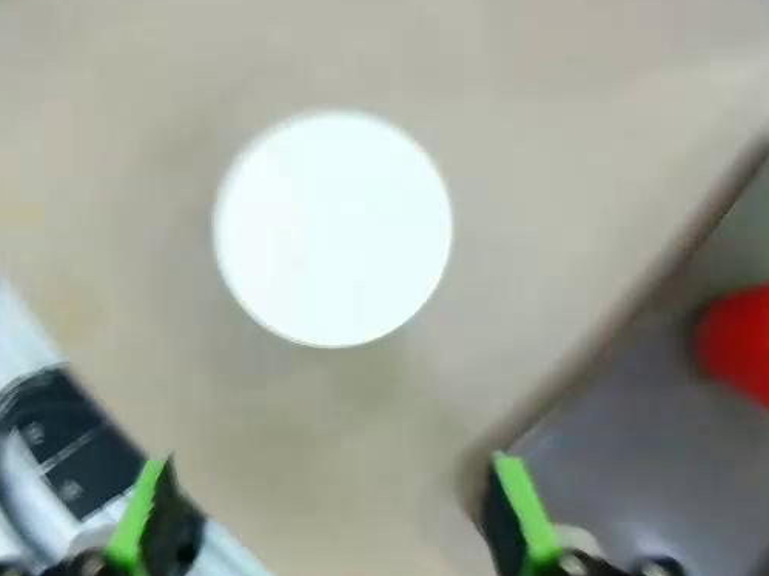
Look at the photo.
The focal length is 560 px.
The round white bowl seen at [333, 228] has a width of 0.12 m.
Depth comparison of the bare tan table seen at [54, 116] and the round white bowl seen at [333, 228]: the farther is the bare tan table.
